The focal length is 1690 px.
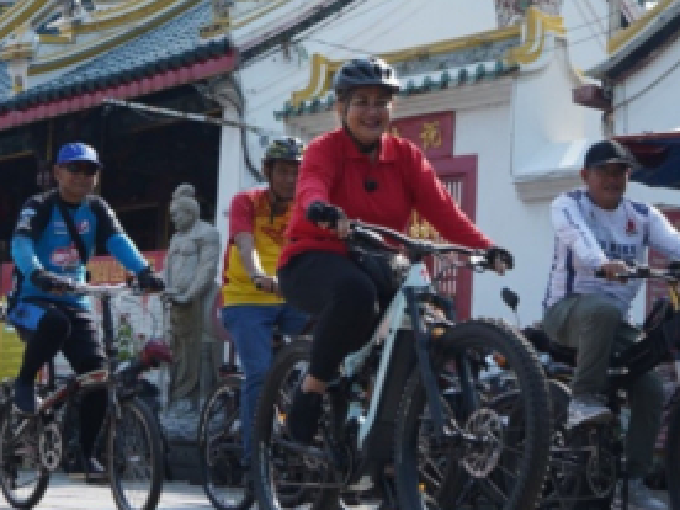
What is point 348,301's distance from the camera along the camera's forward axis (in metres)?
5.74

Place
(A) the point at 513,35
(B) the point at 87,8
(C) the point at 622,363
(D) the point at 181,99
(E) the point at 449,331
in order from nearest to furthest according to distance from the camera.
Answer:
1. (E) the point at 449,331
2. (C) the point at 622,363
3. (A) the point at 513,35
4. (D) the point at 181,99
5. (B) the point at 87,8

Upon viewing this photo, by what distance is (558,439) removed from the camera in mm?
7249

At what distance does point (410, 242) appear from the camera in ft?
18.3

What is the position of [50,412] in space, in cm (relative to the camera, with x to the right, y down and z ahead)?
(-138, 75, 805)

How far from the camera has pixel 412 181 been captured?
245 inches

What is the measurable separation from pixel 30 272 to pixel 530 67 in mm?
7599

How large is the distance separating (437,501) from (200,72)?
12.6m

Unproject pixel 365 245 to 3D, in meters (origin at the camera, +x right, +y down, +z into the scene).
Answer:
(0.09, -0.03, 5.76)

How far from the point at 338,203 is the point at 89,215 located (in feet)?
8.76

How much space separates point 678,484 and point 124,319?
9146 mm

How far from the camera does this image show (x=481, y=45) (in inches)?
599

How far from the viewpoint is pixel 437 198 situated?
20.3ft

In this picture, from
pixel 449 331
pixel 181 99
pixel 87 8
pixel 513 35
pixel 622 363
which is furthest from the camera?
pixel 87 8

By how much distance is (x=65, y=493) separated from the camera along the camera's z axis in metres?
10.1

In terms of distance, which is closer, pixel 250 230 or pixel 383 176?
pixel 383 176

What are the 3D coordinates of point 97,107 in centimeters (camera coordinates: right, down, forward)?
(-280, -170, 1934)

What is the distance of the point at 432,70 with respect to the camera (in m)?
15.8

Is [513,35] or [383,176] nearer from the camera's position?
[383,176]

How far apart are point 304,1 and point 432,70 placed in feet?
9.39

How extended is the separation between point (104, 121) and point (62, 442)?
11.9 meters

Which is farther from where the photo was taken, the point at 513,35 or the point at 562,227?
the point at 513,35

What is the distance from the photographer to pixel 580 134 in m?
15.2
